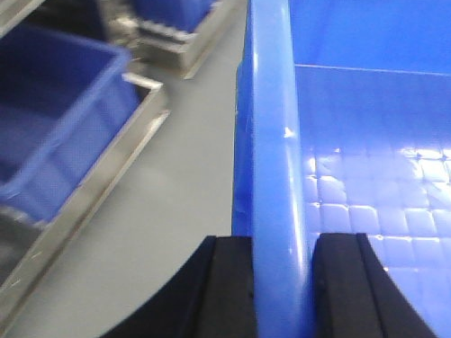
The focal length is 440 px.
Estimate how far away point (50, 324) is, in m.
0.953
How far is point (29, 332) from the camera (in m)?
0.944
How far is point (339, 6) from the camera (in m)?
0.332
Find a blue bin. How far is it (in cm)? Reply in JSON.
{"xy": [67, 99], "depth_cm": 110.8}
